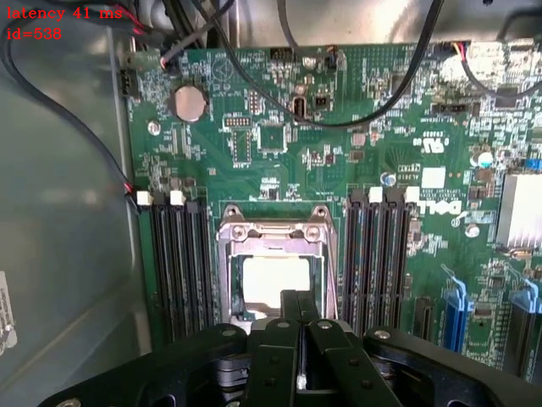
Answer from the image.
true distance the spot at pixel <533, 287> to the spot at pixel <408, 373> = 14.7cm
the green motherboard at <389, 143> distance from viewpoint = 19.5cm
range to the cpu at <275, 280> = 21.3cm
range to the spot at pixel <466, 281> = 21.1cm
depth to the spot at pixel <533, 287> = 19.1cm
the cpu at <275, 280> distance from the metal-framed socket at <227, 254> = 3.5cm
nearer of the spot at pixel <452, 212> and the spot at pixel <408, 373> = the spot at pixel <408, 373>
